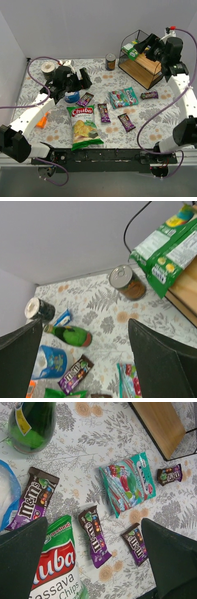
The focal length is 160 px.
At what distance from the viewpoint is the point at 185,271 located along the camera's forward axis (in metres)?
0.306

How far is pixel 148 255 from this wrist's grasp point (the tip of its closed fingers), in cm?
24.0

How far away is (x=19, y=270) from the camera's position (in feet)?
2.682

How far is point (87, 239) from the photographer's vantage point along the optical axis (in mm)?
522

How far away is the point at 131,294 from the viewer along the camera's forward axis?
49.0cm

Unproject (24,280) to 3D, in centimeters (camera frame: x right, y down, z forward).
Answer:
(-44.6, -11.2, 93.3)

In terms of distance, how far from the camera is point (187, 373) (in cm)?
6.4

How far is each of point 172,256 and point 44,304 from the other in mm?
573

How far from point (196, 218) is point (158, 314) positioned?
257 mm

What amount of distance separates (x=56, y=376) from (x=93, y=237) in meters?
0.475

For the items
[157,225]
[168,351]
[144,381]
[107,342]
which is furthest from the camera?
[107,342]

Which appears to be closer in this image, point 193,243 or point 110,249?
point 193,243

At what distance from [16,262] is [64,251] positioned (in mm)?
295

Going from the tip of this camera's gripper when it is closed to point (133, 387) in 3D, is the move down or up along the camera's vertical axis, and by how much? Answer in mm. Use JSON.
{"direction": "down", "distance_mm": 206}

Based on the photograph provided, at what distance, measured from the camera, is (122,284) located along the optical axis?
0.454 metres

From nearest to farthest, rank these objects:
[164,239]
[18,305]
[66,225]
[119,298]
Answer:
1. [164,239]
2. [66,225]
3. [119,298]
4. [18,305]

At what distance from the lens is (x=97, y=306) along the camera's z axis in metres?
0.622

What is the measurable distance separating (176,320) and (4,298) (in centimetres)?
81.5

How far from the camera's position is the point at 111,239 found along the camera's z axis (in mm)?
507

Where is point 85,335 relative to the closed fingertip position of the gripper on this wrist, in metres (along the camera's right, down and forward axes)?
(-0.033, 0.101, 0.394)

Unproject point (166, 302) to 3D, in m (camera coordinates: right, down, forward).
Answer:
(0.195, 0.009, 0.476)

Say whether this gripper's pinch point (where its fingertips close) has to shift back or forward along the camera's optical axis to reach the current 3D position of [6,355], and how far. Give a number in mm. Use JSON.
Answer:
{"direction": "back", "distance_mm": 70}

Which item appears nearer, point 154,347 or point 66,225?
point 154,347

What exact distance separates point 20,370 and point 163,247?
12.35 inches

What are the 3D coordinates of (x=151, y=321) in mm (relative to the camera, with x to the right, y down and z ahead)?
(153, 65, 481)

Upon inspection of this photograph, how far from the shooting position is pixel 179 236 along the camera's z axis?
305 millimetres

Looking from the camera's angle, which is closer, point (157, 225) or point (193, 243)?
point (193, 243)
